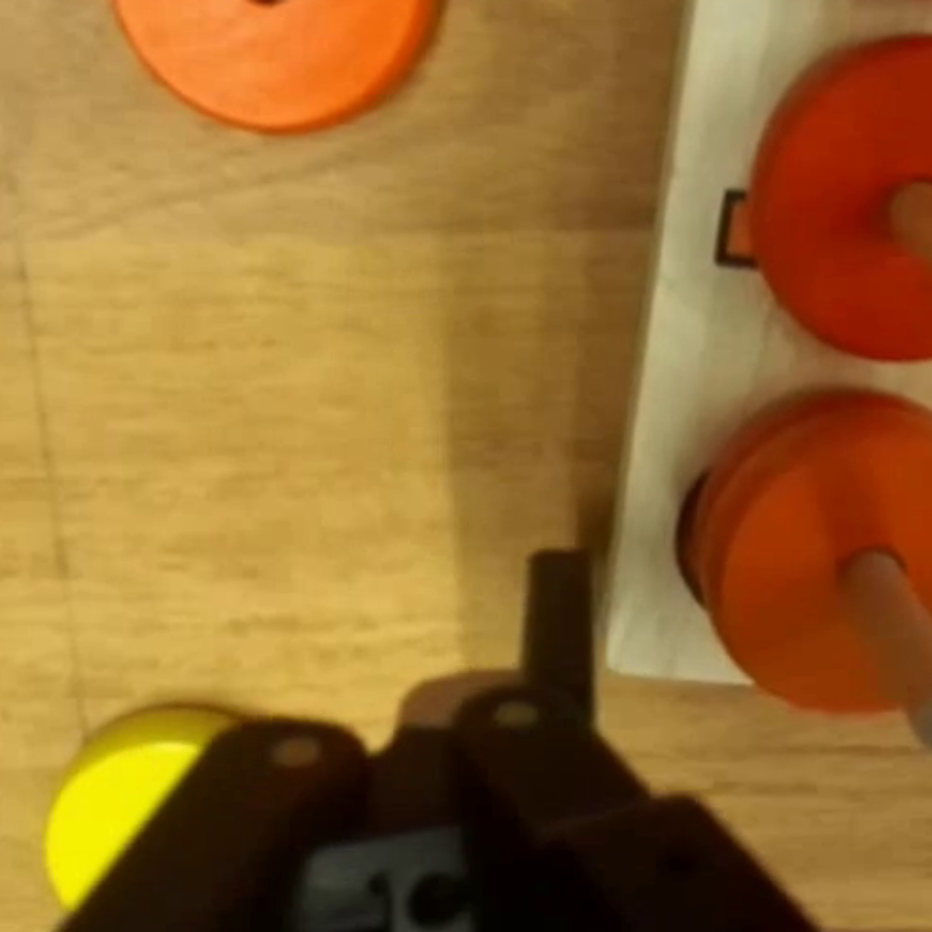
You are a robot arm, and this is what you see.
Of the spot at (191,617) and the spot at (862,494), the spot at (862,494) is higher.
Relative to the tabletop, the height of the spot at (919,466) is 2.9 cm.
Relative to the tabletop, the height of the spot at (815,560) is 3.0 cm.
